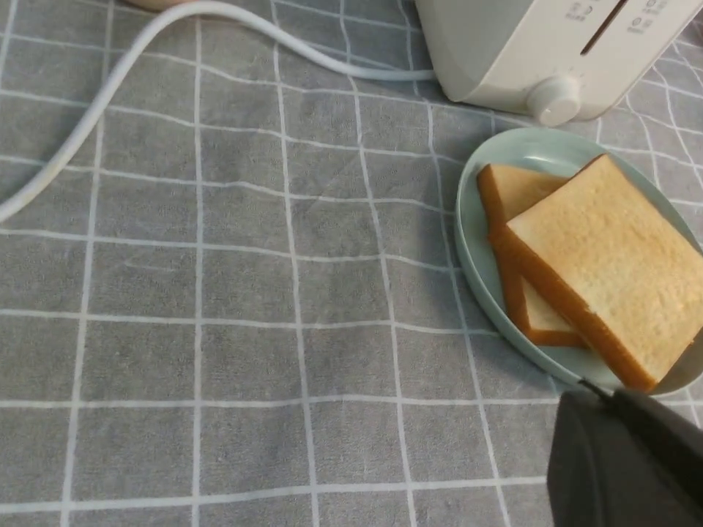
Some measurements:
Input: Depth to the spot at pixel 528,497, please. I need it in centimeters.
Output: 33
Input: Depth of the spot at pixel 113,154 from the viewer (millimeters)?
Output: 316
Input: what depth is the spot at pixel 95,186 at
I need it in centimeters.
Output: 30
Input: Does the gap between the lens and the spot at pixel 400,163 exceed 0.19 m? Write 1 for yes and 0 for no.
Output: 1
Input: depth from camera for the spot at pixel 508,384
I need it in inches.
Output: 14
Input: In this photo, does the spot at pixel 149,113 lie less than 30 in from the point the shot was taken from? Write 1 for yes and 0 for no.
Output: 1
